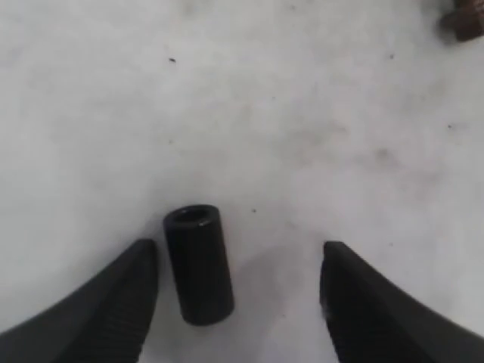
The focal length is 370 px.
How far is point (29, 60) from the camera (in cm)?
10.3
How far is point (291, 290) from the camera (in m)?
0.136
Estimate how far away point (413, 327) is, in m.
0.072
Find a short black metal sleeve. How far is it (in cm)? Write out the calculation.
Position in the image: (193, 234)
Opposite edges: (189, 206), (209, 324)
Apparent span = sqrt((209 - 189)^2 + (324 - 206)^2) = 120 px
Actual span: about 3.8 cm
Depth = focal length * actual span / apparent span = 370 * 3.8 / 120 = 11.7 cm
